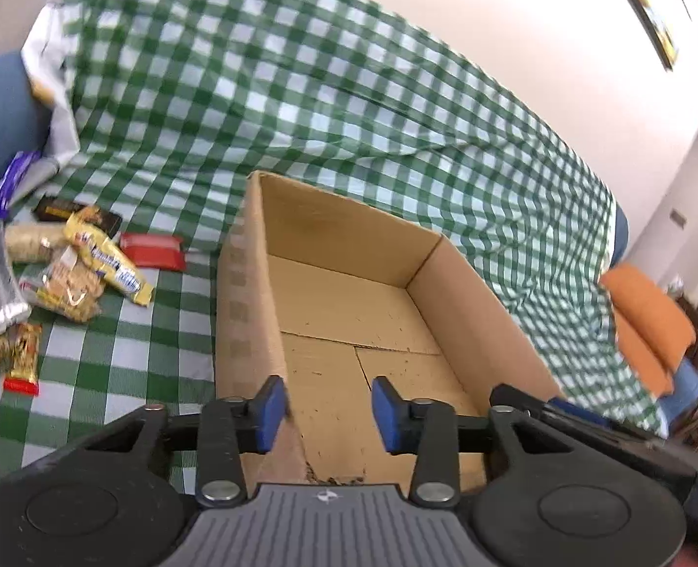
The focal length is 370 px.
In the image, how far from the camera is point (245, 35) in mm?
496

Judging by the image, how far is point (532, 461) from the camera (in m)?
0.06

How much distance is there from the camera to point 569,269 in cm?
109.1

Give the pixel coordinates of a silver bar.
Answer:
(1, 282)

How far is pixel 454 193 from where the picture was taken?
781 millimetres

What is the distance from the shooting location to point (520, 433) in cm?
8.5

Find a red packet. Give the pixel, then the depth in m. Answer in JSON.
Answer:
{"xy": [153, 257], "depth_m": 0.370}

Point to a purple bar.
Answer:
(11,184)

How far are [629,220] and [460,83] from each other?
1330mm

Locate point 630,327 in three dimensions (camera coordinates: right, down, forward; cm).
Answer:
(100.3, 14.5, 100.6)

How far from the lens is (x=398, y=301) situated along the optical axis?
50.8 cm

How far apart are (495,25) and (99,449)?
3.274 ft

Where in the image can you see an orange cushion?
[649,317]

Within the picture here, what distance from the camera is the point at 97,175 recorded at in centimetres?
41.7

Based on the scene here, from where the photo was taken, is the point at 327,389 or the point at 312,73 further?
the point at 312,73

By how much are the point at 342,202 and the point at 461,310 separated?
20.0 centimetres

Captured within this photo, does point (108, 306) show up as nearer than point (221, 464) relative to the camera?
No

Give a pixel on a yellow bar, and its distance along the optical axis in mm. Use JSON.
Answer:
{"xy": [109, 260], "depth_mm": 298}

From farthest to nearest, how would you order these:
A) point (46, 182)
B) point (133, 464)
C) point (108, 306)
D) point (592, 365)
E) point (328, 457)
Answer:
point (592, 365) → point (46, 182) → point (108, 306) → point (328, 457) → point (133, 464)

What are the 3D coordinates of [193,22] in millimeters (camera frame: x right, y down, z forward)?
(-244, -428, 440)

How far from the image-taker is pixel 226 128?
0.54m

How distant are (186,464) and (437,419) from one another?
0.21m
